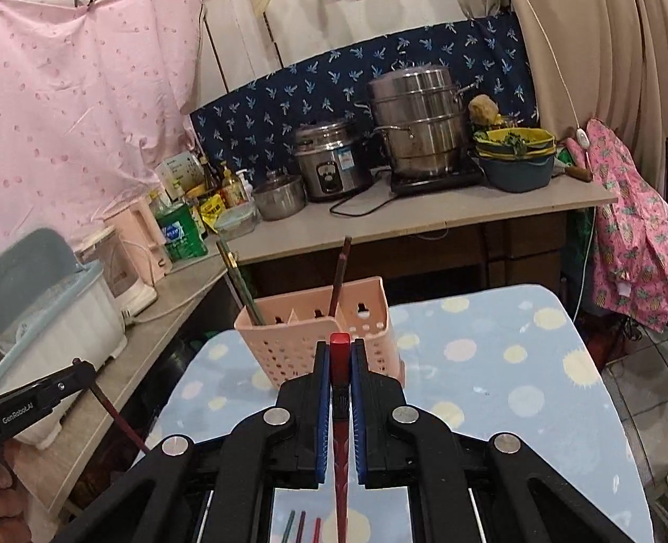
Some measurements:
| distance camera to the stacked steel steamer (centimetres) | 83.0 |
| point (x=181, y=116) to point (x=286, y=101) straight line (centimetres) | 47.6 |
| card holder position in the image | not found |
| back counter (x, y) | (x=445, y=217) |
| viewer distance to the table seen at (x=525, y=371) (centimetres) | 36.1 |
